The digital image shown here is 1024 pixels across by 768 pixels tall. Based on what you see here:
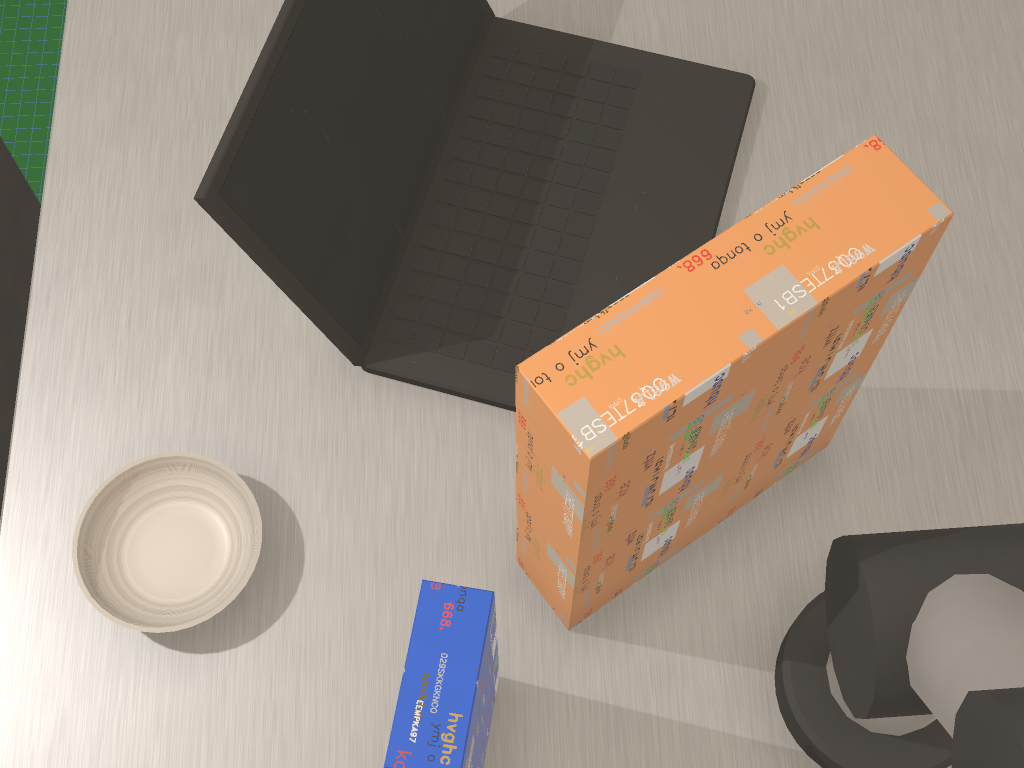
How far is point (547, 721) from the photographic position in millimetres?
814

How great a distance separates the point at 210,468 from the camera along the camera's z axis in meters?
0.859

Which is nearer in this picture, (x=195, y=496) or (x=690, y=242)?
(x=195, y=496)

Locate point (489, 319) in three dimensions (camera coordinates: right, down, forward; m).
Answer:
(-0.015, -0.044, 0.915)

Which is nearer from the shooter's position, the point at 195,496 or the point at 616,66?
the point at 195,496

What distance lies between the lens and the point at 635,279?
92.9 cm

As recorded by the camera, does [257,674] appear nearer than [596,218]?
Yes

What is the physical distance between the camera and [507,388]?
2.934 feet

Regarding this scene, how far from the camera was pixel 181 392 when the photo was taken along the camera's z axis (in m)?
0.907

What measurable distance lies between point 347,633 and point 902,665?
35.1 centimetres

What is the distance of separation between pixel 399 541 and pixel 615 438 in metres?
0.313

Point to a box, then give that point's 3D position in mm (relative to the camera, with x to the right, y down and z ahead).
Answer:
(712, 377), at (88, -3, 595)

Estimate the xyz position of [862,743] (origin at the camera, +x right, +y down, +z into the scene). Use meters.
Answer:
(0.200, 0.206, 0.774)

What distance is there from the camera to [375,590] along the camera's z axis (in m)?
0.849

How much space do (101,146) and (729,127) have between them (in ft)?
1.505

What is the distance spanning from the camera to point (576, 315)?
91.7cm

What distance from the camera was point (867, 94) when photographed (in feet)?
3.306

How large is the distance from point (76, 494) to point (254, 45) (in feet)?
1.224
